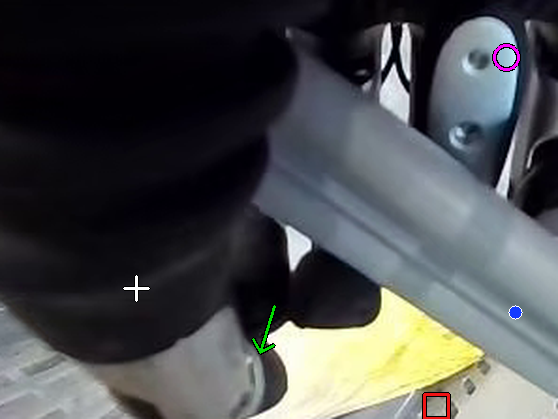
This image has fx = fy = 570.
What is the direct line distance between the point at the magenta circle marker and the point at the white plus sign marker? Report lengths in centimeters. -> 6.2
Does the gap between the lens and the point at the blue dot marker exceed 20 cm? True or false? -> false
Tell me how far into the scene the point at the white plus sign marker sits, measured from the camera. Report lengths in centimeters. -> 6.8
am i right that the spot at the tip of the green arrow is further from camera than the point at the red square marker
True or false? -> false
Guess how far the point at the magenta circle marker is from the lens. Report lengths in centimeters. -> 8.5
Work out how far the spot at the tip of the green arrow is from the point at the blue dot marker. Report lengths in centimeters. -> 4.6
